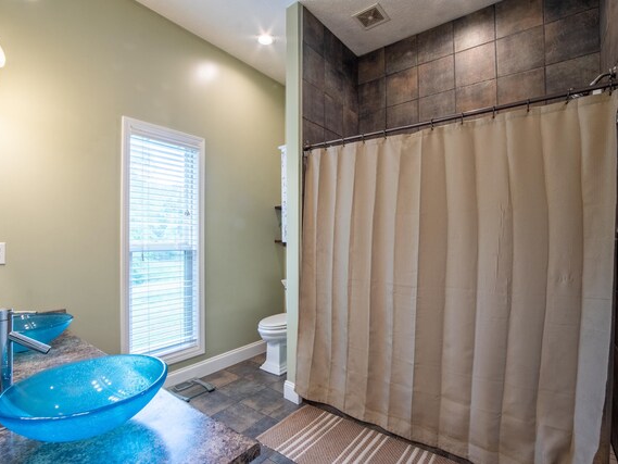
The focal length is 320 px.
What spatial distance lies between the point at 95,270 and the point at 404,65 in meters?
2.80

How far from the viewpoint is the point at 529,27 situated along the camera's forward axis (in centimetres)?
221

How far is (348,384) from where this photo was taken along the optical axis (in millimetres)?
2069

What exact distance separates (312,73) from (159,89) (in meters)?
1.15

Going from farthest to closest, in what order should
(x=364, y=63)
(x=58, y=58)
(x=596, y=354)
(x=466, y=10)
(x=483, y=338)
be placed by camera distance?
(x=364, y=63), (x=466, y=10), (x=58, y=58), (x=483, y=338), (x=596, y=354)

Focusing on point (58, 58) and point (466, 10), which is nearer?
point (58, 58)

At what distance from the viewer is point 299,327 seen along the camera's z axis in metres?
2.25

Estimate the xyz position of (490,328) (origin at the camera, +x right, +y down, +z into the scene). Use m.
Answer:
(0.89, 0.47, 1.59)

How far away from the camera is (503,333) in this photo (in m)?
1.57

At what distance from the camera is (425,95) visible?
260 cm

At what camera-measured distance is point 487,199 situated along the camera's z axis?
1.63 m

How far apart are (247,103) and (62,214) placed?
1820 millimetres

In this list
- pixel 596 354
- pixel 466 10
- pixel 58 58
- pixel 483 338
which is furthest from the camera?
pixel 466 10

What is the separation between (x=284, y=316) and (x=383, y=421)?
4.11 ft

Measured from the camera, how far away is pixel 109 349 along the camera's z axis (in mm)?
2125

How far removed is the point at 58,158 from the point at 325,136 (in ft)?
5.77

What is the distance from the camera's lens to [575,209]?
1.42m

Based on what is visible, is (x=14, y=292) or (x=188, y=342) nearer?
(x=14, y=292)

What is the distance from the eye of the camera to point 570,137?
1440mm

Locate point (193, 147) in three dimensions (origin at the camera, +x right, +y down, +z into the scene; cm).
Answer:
(-93, -68, 260)

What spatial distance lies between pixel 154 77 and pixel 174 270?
4.75 feet

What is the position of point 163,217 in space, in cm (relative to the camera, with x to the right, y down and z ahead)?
(-111, -11, 244)
